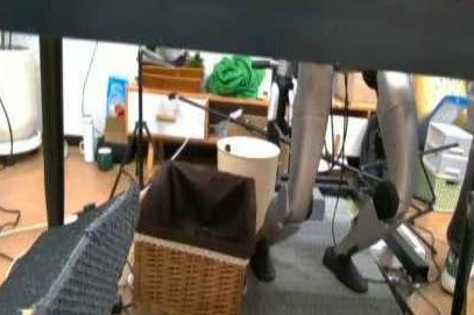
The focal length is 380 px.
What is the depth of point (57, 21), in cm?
22.6
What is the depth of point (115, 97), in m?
2.328
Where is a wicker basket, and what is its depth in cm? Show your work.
Position in the image: (186, 284)
Edges: (134, 271), (240, 297)
Span in pixels = √((240 − 134)² + (297 − 271)²) = 109 px
Real span ≈ 28.2 cm
Distance = focal length × real span / span in pixels = 380 × 28.2 / 109 = 98.3 cm
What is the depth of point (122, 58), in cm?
245.3
